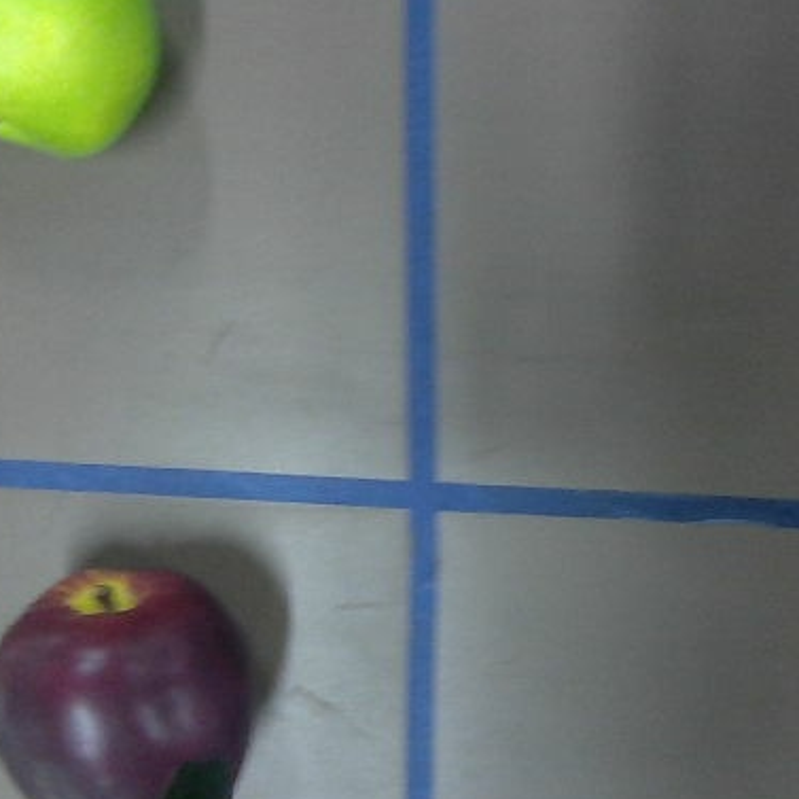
> In standard image coordinates, is the x value of the green apple at pixel [1, 28] greater than half the image width?
no
> Which side of the maroon apple at pixel [115, 708] would you tap to send it toward the middle of the picture, right or left?
left
> If the photo is trimmed a little at a time from the bottom, which of the green apple at pixel [1, 28] or the maroon apple at pixel [115, 708] gets cut off first?
the maroon apple
